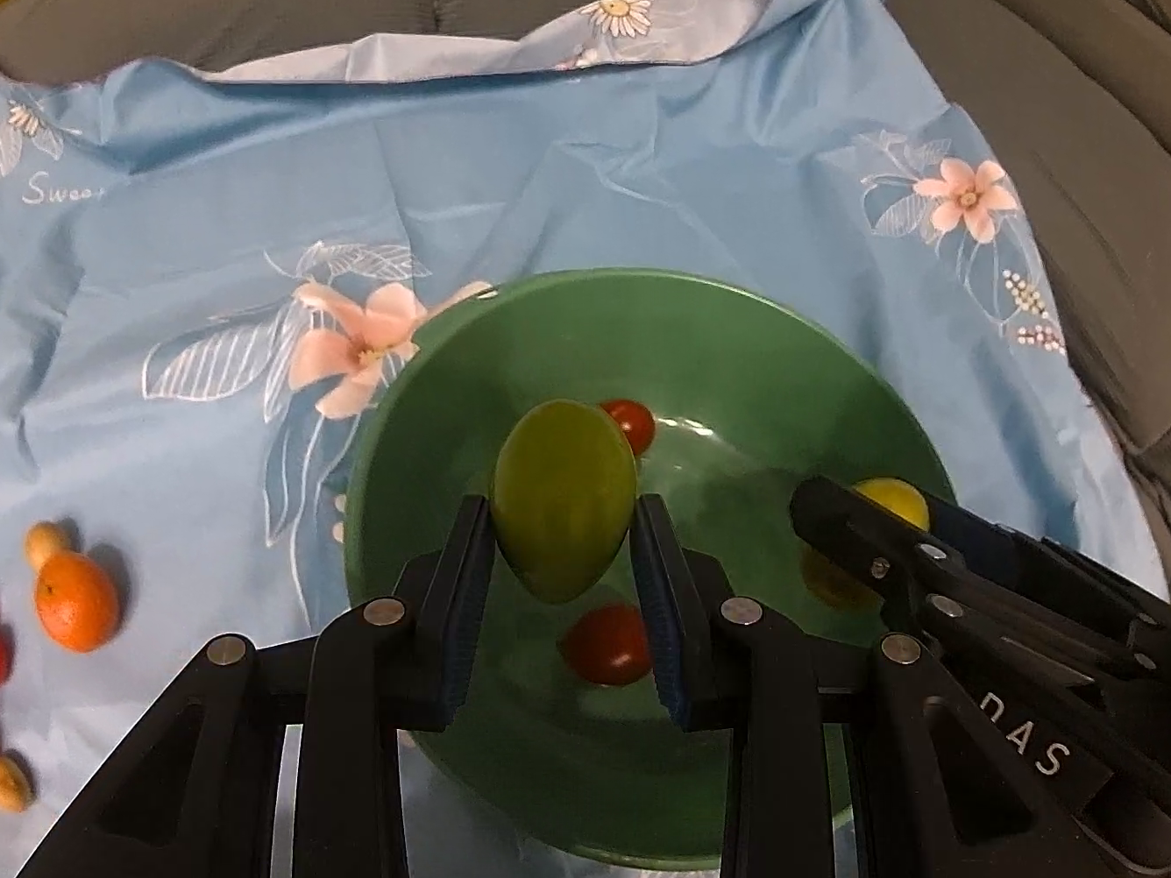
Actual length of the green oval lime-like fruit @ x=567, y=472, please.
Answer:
44 millimetres.
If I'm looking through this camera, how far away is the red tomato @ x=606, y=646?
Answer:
Roughly 168 millimetres from the viewpoint.
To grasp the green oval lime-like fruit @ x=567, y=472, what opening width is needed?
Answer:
Looks like 30 millimetres.
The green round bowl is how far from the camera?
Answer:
Depth: 233 millimetres.
